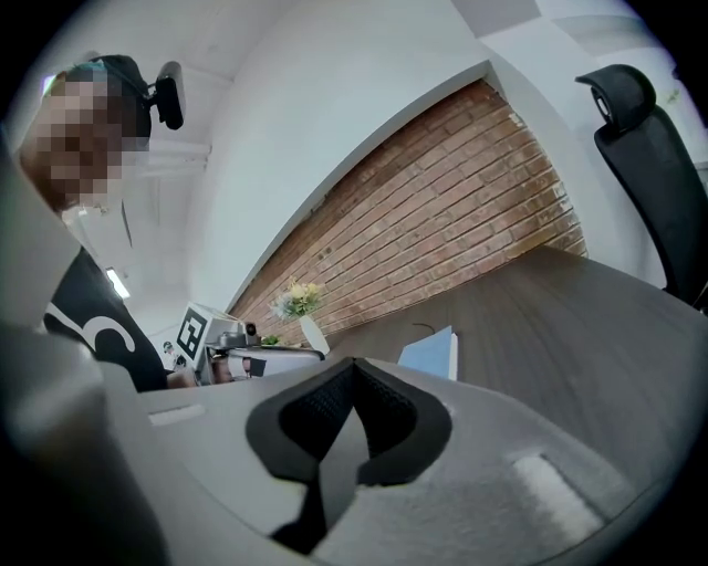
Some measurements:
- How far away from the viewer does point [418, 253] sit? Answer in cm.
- 66.8 centimetres
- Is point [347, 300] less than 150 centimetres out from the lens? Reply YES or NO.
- YES
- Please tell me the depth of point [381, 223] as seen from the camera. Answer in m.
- 0.710 metres
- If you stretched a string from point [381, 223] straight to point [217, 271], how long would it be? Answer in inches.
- 71.0 inches
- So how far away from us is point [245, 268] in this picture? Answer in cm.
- 115.9 centimetres
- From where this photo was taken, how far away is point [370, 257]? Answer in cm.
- 78.1 centimetres
